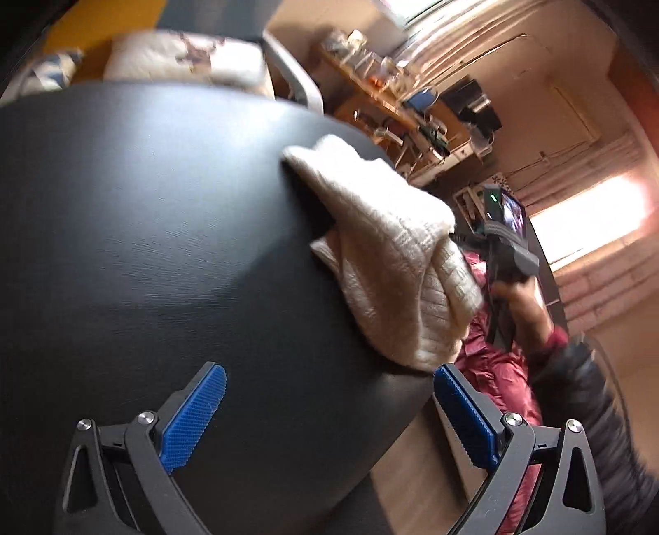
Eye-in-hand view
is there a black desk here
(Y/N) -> Y
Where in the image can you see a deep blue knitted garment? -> can't see any deep blue knitted garment
